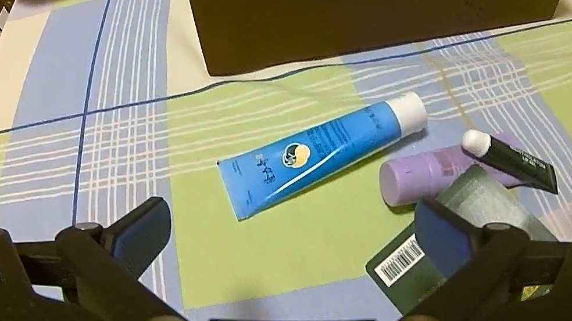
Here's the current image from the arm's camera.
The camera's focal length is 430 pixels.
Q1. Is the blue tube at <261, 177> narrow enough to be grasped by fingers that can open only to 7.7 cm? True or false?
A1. true

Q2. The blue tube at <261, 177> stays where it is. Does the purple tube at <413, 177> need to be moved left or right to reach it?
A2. left

